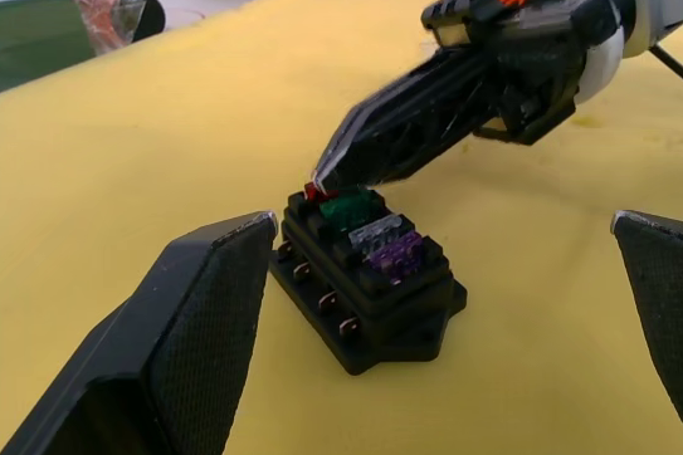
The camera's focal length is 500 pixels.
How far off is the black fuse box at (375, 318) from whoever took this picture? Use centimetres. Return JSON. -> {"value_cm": 15.8}
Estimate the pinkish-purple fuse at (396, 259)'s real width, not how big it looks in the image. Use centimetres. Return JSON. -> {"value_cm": 1.6}
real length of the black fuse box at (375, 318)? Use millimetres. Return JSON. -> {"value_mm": 75}
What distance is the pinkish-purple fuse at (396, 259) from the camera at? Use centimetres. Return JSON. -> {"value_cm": 16.0}
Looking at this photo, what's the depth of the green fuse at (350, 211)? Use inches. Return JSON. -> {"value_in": 7.1}
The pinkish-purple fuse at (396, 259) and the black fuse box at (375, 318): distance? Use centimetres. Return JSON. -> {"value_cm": 2.0}
